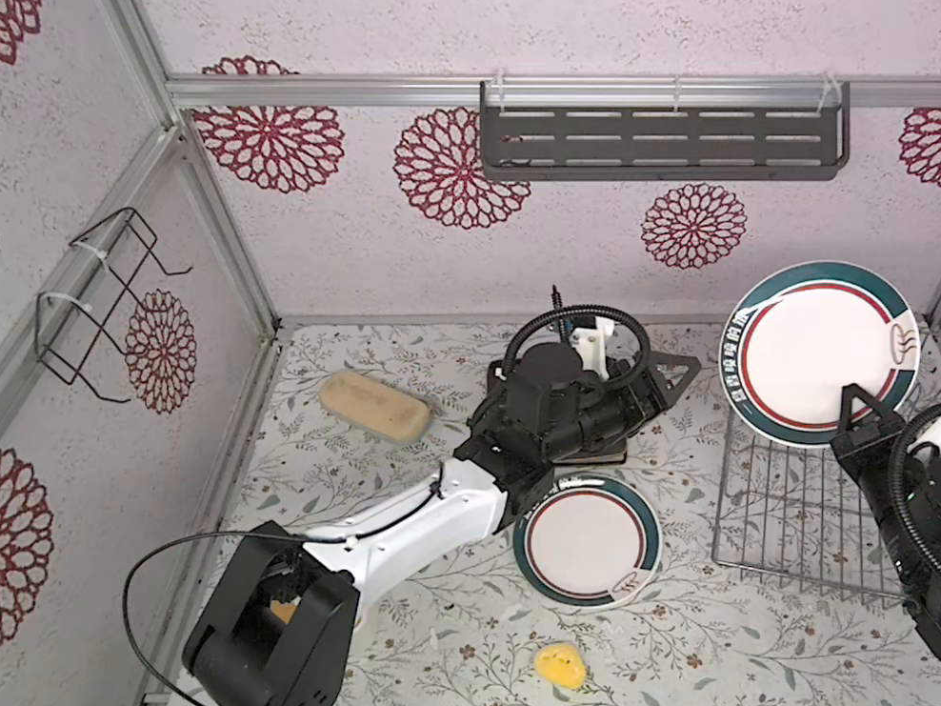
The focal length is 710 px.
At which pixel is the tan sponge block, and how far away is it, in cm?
(357, 399), 107.6 cm
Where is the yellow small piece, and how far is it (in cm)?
(561, 665), 84.1 cm
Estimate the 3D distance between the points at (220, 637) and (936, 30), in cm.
102.9
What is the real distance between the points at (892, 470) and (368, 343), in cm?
89.1
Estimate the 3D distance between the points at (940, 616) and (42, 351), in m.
0.850
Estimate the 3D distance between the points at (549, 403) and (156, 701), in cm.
64.7
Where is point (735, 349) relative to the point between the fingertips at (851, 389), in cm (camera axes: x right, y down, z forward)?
-10.8, -4.4, 5.2
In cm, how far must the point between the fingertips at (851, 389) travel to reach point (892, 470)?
18.9
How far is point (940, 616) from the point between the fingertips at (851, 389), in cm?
25.2
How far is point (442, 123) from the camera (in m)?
0.998
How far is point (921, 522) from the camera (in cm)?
54.3
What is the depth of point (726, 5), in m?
0.878
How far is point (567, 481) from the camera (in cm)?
100.4
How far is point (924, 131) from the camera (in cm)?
101.9
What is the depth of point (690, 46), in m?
0.915
